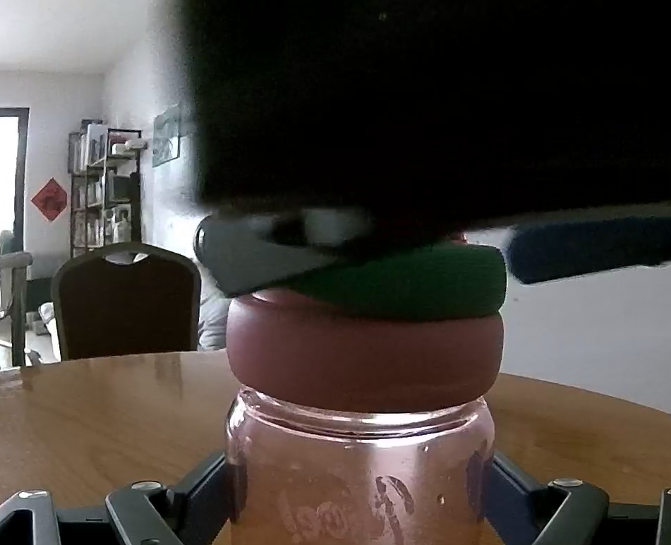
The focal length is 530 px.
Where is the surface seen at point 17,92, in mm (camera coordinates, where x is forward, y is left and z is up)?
(4226, 3146, 1834)

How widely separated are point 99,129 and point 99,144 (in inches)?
5.32

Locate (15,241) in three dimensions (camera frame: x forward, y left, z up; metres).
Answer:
(4.391, 3.138, 0.367)

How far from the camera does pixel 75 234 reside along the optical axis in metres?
4.709

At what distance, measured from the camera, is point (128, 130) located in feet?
12.997

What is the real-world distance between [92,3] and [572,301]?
397.4 centimetres

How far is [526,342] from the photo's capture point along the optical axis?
1.640 m

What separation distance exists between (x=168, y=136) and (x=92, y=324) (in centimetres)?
281.8

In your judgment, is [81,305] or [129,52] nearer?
[81,305]

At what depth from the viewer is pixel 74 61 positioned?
4.426 m

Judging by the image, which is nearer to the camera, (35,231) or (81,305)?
(81,305)

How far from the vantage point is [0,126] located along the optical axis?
420.8cm

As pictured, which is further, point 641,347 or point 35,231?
point 35,231

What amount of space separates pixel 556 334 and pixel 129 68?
14.059ft

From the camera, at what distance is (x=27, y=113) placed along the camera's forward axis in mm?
4336

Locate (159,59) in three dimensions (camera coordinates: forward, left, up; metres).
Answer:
(3.774, 1.428, 1.726)

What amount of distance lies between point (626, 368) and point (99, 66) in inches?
206.20

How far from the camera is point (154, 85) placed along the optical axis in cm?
384.7

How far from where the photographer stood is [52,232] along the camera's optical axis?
461.1 centimetres

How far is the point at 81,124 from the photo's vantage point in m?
4.549

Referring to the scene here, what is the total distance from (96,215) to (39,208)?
2.561ft
